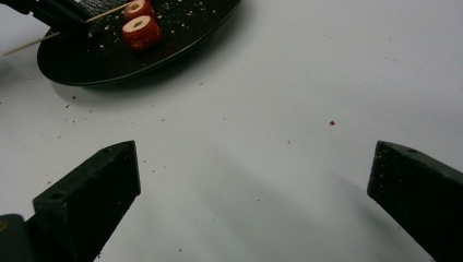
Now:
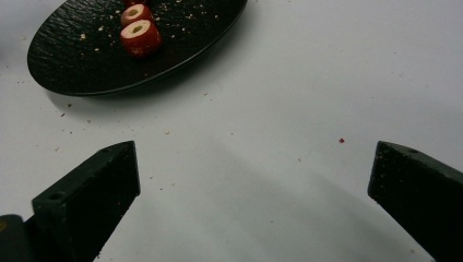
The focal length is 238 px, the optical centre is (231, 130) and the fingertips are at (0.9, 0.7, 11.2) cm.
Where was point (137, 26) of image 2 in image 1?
[138, 21]
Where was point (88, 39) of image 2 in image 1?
[95, 38]
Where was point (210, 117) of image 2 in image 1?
[204, 104]
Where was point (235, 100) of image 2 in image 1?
[229, 89]
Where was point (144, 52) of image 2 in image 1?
[144, 46]
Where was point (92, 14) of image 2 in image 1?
[99, 15]
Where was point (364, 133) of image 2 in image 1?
[355, 115]
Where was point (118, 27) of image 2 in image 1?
[122, 25]
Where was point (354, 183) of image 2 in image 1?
[343, 165]
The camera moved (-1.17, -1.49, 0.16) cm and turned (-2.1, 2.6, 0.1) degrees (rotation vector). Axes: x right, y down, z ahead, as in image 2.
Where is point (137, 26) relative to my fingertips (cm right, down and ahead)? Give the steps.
In image 1: (138, 21)
Lens distortion: small
Corrected for the turn = (138, 21) rotated by (2.1, -2.6, -0.1) degrees = (123, 8)
Disparity in y = 8 − 26 = -18 px
Pixels from centre = 8 − 130 = -122 px
Depth = (focal length × move down − pixels from centre × move ahead) ÷ disparity = (238 × (-1.49) − (-122) × 0.16) ÷ (-18) = (-354.62 − (-19.52)) ÷ (-18) = -335.1 ÷ (-18) = 18.6 cm
Right of the camera = (x − centre x) × depth ÷ focal length = (137 − 231) × 18.6 ÷ 238 = -7.3 cm
Down from the camera = (y − centre y) × depth ÷ focal length = (26 − 130) × 18.6 ÷ 238 = -8.1 cm
Offset = (right, down, depth) − fingertips = (-7.3, -8.1, 18.6) − (0.9, 0.7, 11.2) = (-8.2, -8.8, 7.4) cm
Would the fingertips close on that exact spot? no
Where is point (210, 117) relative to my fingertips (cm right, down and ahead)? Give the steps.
In image 1: (204, 104)
Lens distortion: small
Corrected for the turn = (204, 104) rotated by (2.1, -2.6, -0.1) degrees = (193, 95)
Disparity in y = 95 − 117 = -22 px
Pixels from centre = 95 − 130 = -35 px
Depth = (focal length × move down − pixels from centre × move ahead) ÷ disparity = (238 × (-1.49) − (-35) × 0.16) ÷ (-22) = (-354.62 − (-5.6)) ÷ (-22) = -349.02 ÷ (-22) = 15.9 cm
Right of the camera = (x − centre x) × depth ÷ focal length = (210 − 231) × 15.9 ÷ 238 = -1.4 cm
Down from the camera = (y − centre y) × depth ÷ focal length = (117 − 130) × 15.9 ÷ 238 = -0.9 cm
Offset = (right, down, depth) − fingertips = (-1.4, -0.9, 15.9) − (0.9, 0.7, 11.2) = (-2.3, -1.6, 4.7) cm
Would the fingertips close on that exact spot? no
